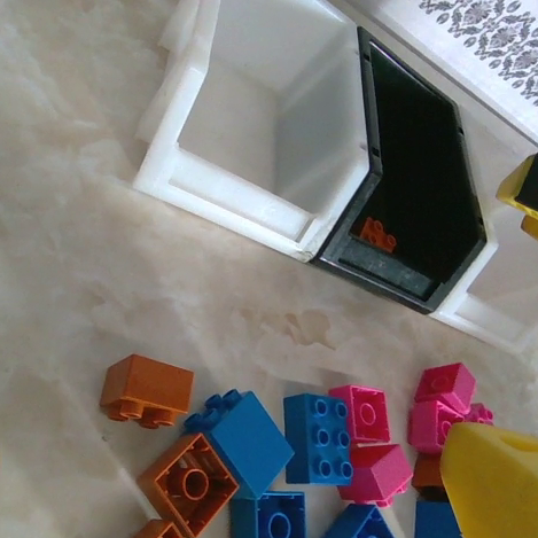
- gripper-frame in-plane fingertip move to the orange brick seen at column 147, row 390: 3.0 centimetres to the left / 5.6 centimetres down
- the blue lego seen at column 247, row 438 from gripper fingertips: 12.5 centimetres
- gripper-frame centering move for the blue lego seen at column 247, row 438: 1.4 centimetres to the right / 8.8 centimetres down
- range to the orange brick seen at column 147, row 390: 19.4 centimetres
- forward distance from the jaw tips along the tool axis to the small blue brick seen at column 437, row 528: 11.4 centimetres
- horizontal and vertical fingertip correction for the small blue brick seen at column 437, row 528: 13.8 centimetres to the right / 19.1 centimetres down
